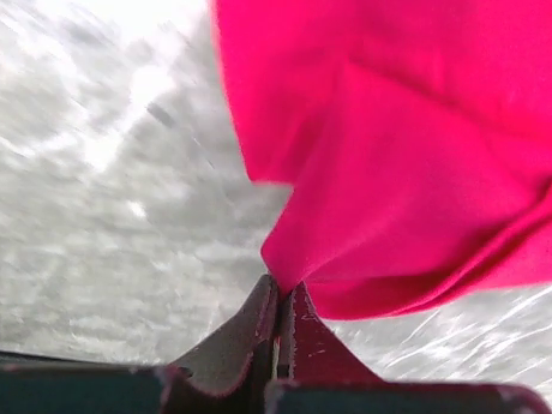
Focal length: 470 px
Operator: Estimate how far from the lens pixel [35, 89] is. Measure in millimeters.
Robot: Close to 151 mm.
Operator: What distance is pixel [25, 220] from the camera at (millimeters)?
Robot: Close to 182 mm.
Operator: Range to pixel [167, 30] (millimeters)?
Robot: It's about 141 mm away.
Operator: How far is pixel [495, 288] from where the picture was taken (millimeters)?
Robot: Approximately 216 mm.
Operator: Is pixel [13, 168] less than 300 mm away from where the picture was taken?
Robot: yep
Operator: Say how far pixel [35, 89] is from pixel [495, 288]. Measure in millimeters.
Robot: 204 mm
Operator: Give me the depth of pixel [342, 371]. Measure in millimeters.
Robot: Somewhere near 76 mm.
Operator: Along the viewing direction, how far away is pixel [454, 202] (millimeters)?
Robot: Somewhere near 176 mm.
